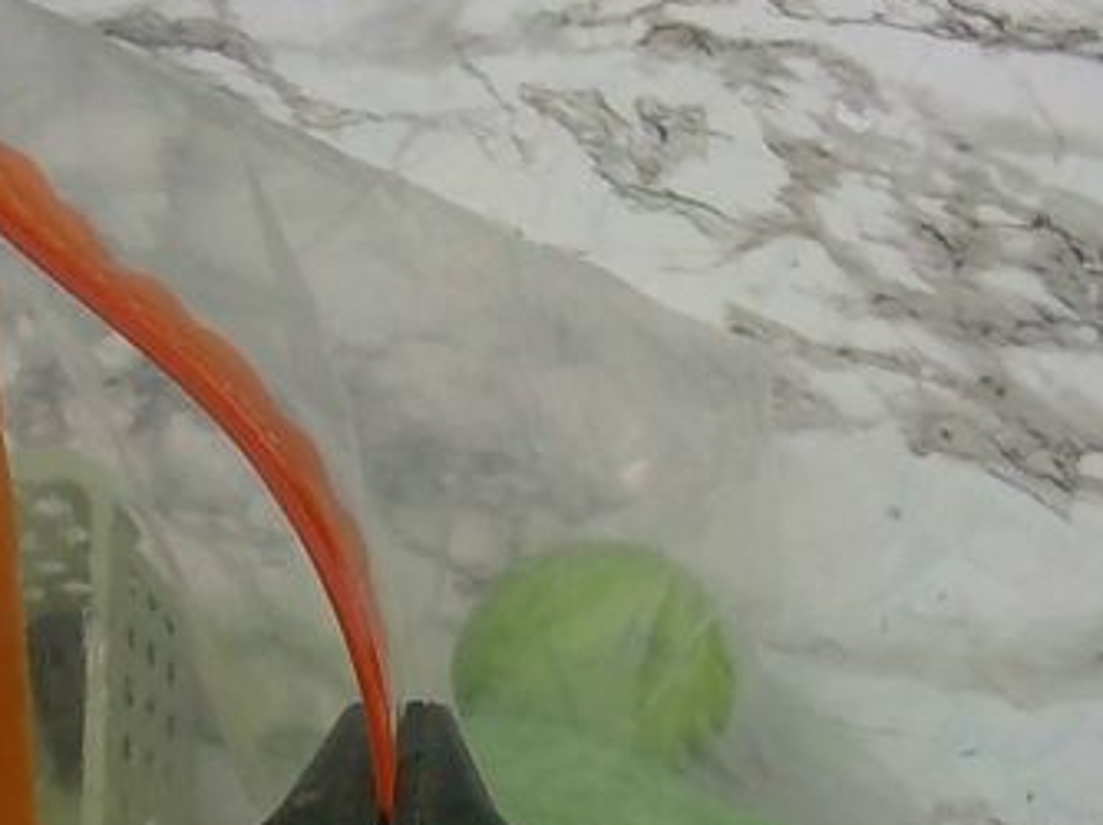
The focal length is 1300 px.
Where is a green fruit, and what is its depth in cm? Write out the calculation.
Location: (602, 641)
Edges: (477, 610), (733, 674)
Size in pixels = sqrt((733 - 477)^2 + (674 - 610)^2) = 264 px
Physical size ≈ 7.3 cm
Depth = focal length * physical size / size in pixels = 1300 * 7.3 / 264 = 35.9 cm
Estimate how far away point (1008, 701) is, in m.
0.346
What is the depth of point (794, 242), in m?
0.410
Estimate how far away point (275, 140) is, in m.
0.462
